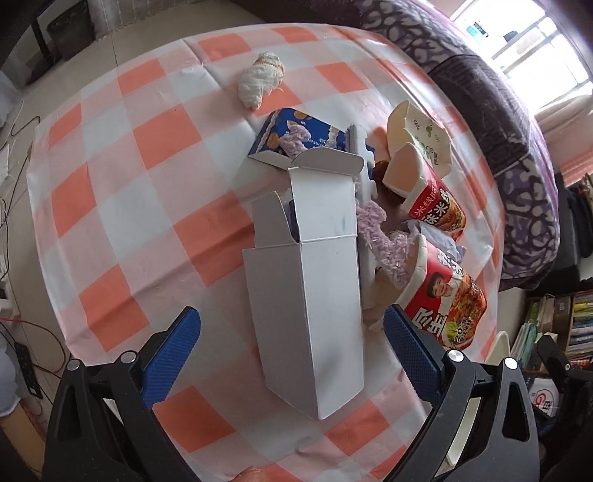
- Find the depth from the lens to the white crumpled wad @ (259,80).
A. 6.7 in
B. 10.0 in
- A
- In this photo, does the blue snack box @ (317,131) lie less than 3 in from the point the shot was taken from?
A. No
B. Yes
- A
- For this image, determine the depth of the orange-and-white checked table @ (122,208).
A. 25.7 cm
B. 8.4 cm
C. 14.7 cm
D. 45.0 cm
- C
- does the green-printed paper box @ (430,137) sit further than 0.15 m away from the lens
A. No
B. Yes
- B
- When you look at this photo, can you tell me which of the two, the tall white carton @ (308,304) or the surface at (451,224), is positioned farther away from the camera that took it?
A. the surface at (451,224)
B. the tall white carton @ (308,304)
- A
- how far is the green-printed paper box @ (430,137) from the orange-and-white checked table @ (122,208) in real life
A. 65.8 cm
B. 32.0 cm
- B
